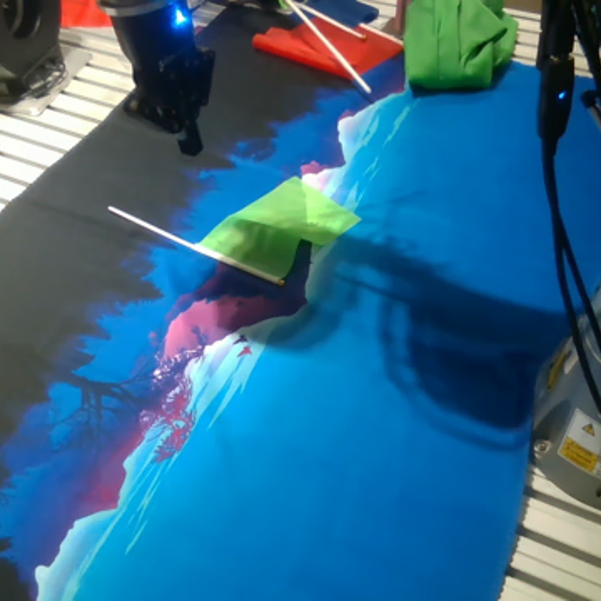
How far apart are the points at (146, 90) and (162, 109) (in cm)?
4.6
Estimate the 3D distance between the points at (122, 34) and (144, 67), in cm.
3.5
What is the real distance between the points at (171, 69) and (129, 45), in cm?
4.6
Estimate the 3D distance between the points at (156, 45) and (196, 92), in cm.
8.5
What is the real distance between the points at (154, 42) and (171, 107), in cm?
8.0
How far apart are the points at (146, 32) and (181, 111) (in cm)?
10.0
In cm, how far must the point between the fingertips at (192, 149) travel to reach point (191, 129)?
2.2
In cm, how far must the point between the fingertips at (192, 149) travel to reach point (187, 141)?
2.6
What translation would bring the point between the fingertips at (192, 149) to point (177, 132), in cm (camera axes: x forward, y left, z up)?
-3.8, 1.1, 1.0
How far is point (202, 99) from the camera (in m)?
0.812
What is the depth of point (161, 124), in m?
0.765
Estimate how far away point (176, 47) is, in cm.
72.0
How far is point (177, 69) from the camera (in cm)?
76.4
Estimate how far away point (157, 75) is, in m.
0.744
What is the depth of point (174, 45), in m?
0.718
